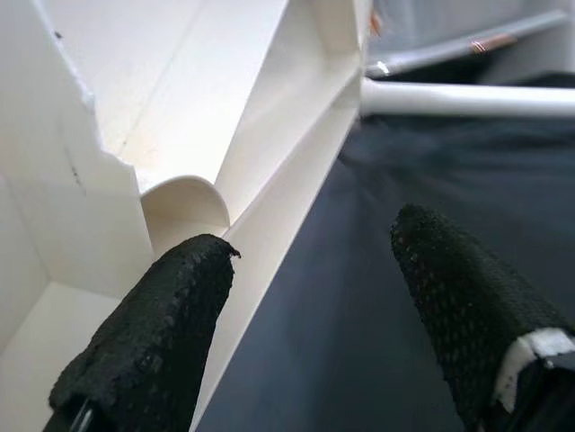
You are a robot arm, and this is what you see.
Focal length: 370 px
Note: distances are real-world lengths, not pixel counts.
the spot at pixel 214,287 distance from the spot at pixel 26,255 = 7.0 centimeters.
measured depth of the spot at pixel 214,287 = 8.7 centimeters.
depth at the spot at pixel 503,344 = 5.9 centimeters.
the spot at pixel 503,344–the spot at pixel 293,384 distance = 20.1 centimeters.
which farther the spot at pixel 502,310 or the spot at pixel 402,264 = The spot at pixel 402,264.
